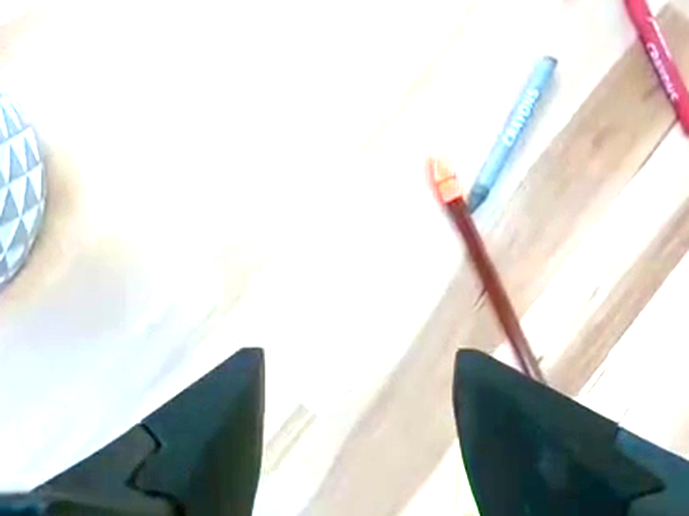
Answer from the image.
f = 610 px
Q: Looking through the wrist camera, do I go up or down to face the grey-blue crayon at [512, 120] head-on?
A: Up.
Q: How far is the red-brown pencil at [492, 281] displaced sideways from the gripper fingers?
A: 2.9 inches right.
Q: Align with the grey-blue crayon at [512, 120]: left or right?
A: Right.
